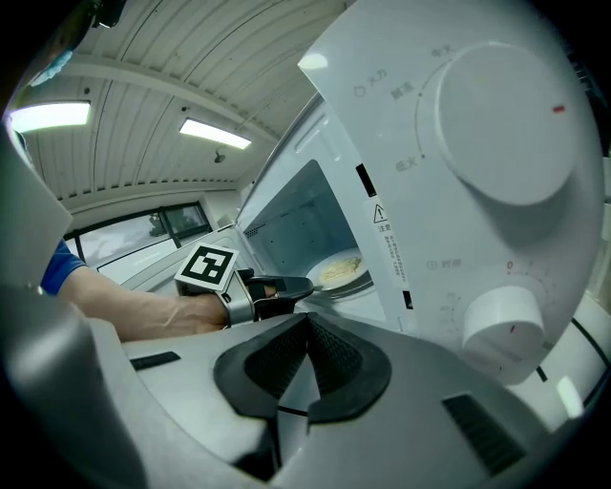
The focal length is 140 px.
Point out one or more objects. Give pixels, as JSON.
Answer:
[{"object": "blue sleeve", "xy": [64, 267]}, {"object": "dials", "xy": [516, 115]}]

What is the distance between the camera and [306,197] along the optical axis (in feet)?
1.279

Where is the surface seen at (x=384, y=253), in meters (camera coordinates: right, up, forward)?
(0.057, -0.007, 0.101)

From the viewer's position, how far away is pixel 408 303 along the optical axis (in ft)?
0.340

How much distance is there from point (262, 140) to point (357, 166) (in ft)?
10.638

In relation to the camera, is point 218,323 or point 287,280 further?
point 287,280

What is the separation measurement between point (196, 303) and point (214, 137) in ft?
7.273

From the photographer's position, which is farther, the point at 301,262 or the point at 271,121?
the point at 271,121

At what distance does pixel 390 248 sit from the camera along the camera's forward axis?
95 mm

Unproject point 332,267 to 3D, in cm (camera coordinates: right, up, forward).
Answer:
(5.1, -4.9, 29.4)

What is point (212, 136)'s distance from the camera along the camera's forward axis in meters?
1.375

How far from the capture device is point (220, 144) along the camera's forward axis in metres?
1.944

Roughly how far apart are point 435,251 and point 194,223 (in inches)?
142.90

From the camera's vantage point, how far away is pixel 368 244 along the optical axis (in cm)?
10.7

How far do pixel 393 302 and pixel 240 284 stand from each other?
160 mm

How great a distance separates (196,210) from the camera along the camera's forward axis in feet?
8.952

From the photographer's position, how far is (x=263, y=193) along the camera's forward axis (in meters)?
0.176

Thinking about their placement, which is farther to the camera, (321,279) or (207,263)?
(321,279)
